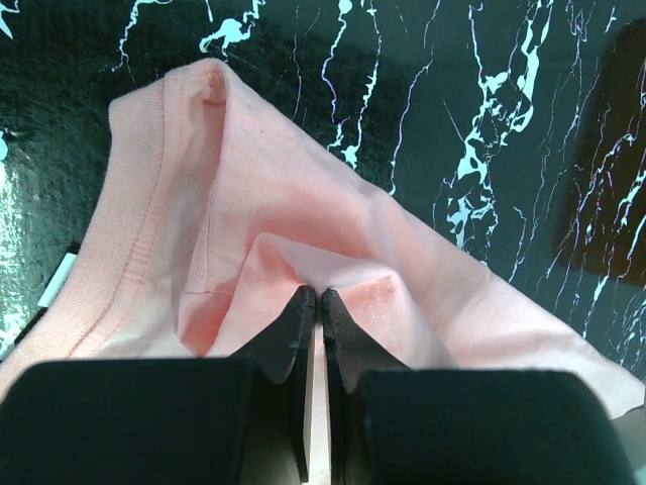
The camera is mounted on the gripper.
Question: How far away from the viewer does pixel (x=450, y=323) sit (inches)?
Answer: 10.9in.

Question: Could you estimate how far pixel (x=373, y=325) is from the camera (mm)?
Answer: 188mm.

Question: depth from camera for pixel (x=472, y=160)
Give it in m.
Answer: 0.251m.

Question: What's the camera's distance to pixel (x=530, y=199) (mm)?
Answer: 292mm.

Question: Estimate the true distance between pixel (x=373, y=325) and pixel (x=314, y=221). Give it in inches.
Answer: 2.2in.

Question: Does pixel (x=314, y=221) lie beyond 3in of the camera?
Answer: Yes.

